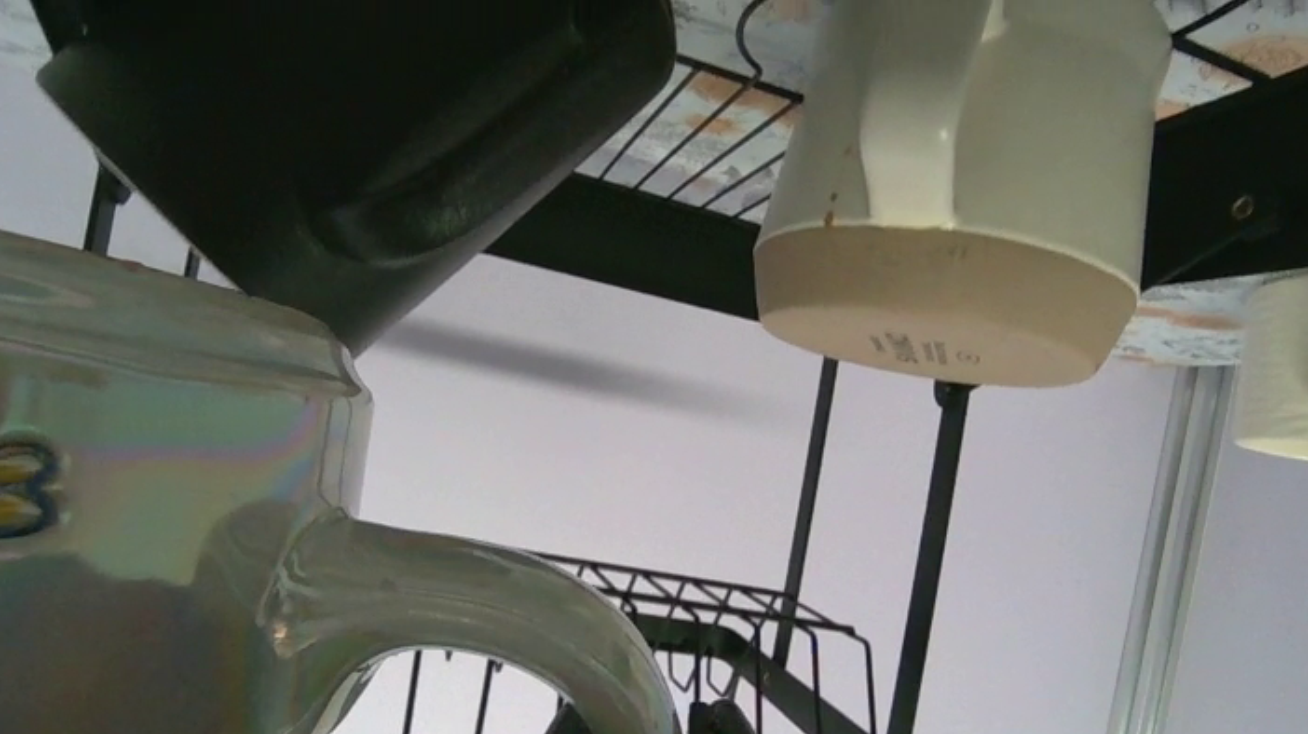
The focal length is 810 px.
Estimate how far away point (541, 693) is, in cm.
57.6
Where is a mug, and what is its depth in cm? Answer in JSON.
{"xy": [951, 244], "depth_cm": 16.6}
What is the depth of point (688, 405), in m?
0.60
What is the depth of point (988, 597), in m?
0.68
